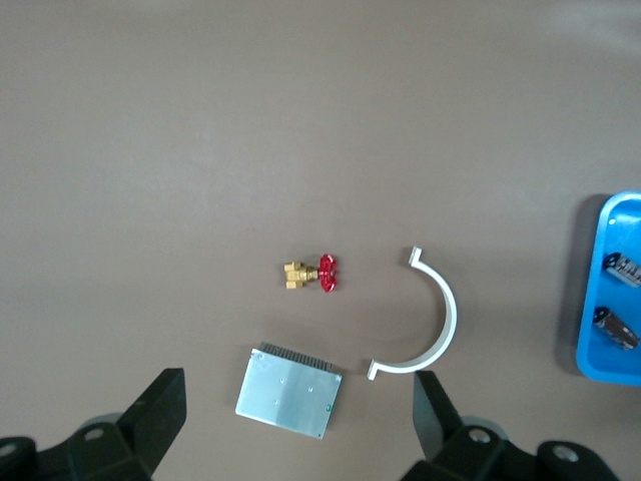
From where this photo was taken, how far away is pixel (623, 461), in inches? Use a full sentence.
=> Pixel (623, 461) is at a depth of 22.5in.
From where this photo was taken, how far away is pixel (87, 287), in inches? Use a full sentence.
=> Pixel (87, 287) is at a depth of 22.7in.
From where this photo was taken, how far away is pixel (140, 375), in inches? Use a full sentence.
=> Pixel (140, 375) is at a depth of 23.0in.
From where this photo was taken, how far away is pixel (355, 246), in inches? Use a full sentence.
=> Pixel (355, 246) is at a depth of 22.1in.
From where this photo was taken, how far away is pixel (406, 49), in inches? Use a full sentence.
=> Pixel (406, 49) is at a depth of 21.2in.
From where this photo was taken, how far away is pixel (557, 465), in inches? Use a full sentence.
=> Pixel (557, 465) is at a depth of 3.6in.
